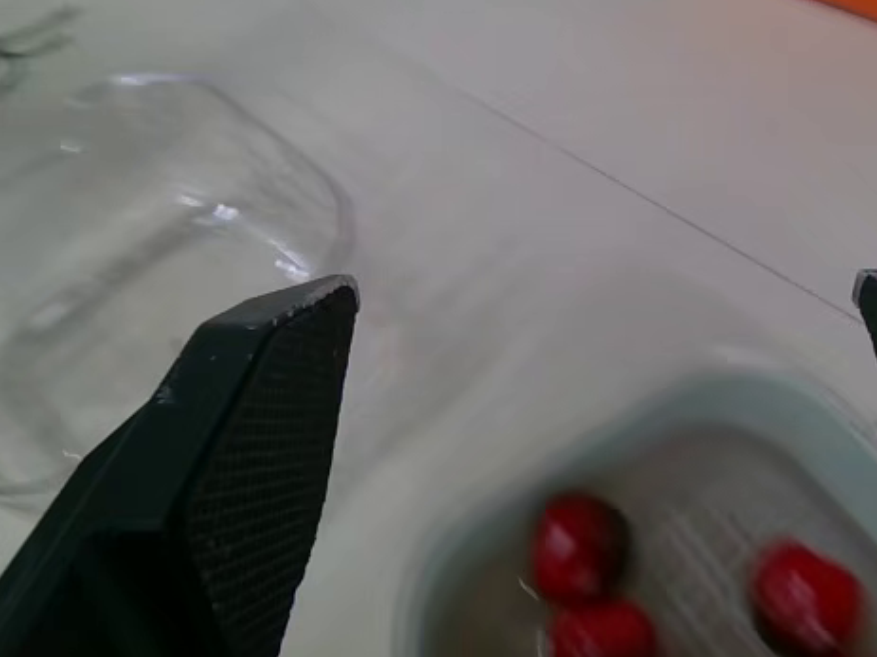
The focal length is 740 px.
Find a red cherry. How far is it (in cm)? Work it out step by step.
Position in the image: (607, 642)
Endpoints: (554, 645), (658, 645)
Apparent span = 658 - 554 = 104 px
True span ≈ 3.0 cm
Distance from the camera = focal length · true span / apparent span = 740 · 3.0 / 104 = 21.3 cm
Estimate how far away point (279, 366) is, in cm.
7.4
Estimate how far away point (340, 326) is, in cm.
9.4
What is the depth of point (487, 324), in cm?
32.7
